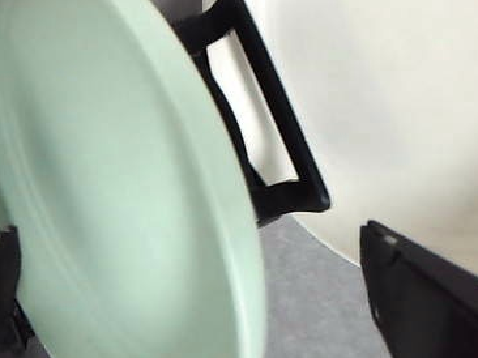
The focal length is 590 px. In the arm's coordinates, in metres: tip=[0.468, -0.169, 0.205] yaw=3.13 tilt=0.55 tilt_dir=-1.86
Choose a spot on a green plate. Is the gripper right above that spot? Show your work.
Green plate: pixel (90, 136)
Spot straight below the gripper: (158, 237)
Gap right in the image ≈ -0.022 m
Gap up in the image ≈ 0.036 m
Image right, in the arm's axes = (cos(yaw), sin(yaw)) = (cos(3.13), sin(3.13)) = (-1.000, 0.012)
Image up, in the arm's axes = (-sin(yaw), cos(yaw)) = (-0.012, -1.000)
Move = gap right × image right + gap up × image up = -0.022 × (-1.000, 0.012) + 0.036 × (-0.012, -1.000) = (0.022, -0.036) m
Goal = tip + move = (0.468, -0.169) + (0.022, -0.036) = (0.490, -0.205) m
Length of the move = √(0.022² + (-0.036)²) = 0.042 m
Lined up (within 0.02 m)? 0.042 ≥ 0.02, so no
